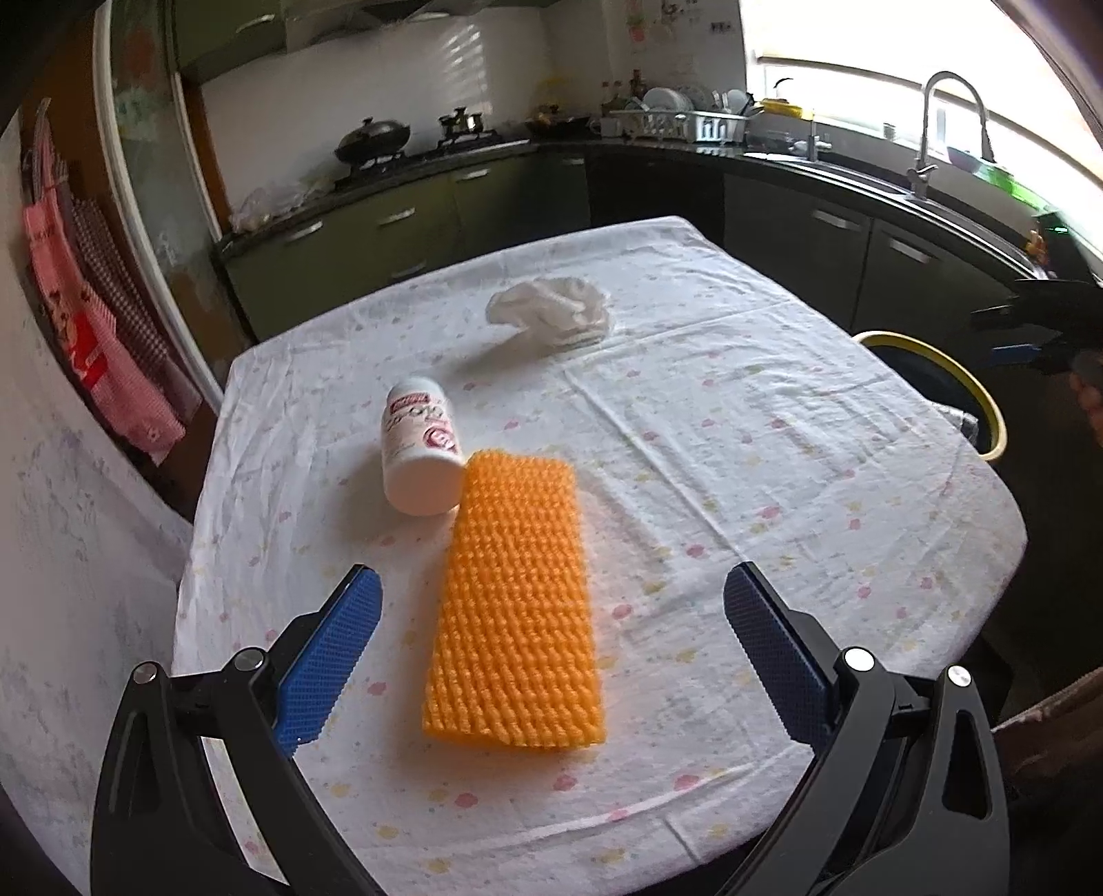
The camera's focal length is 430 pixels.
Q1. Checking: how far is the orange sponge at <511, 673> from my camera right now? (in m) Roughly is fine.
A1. 0.14 m

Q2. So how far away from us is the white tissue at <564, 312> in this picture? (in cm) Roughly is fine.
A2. 30 cm

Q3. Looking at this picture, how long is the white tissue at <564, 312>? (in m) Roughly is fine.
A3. 0.09 m

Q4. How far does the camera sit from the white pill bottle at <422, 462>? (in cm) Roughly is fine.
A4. 20 cm

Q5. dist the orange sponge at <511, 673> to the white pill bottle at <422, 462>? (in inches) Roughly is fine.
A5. 4 in

